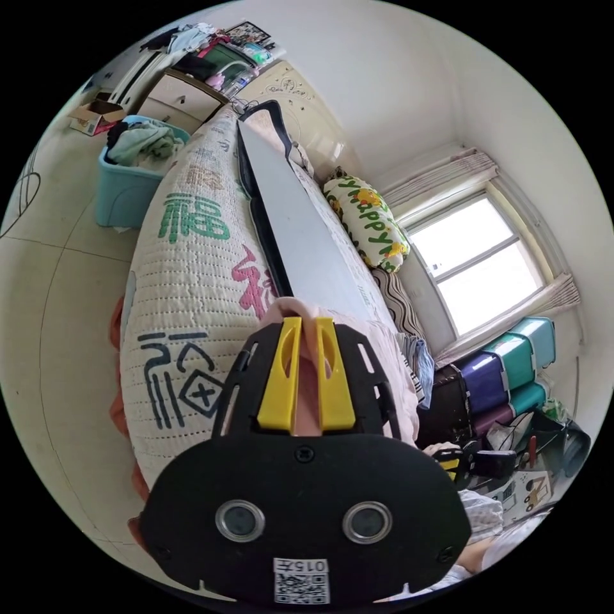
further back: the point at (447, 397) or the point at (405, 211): The point at (405, 211)
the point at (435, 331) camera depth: 2.07 m
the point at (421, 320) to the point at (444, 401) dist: 1.19 m
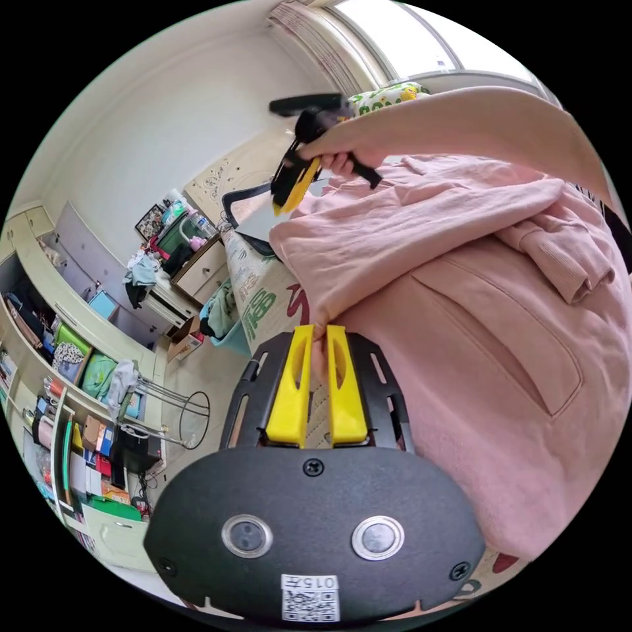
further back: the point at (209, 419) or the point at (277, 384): The point at (209, 419)
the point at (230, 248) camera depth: 1.07 m
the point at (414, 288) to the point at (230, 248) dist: 1.20 m
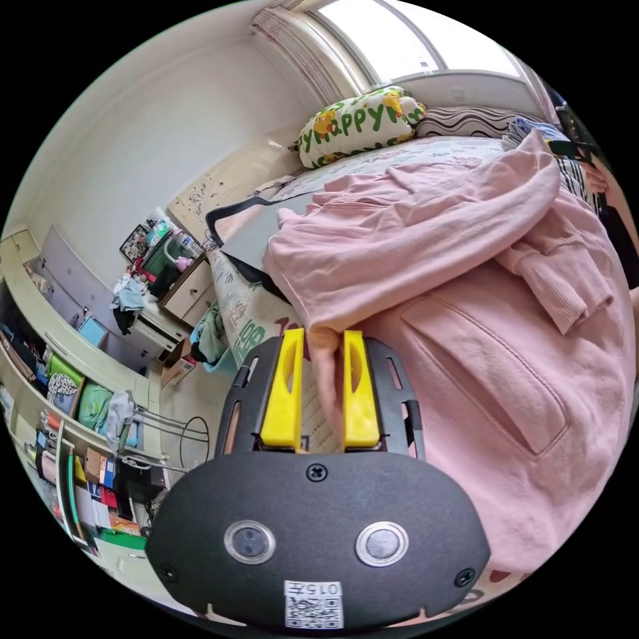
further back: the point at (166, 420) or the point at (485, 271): The point at (166, 420)
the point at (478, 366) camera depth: 0.13 m
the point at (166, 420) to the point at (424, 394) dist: 1.85 m
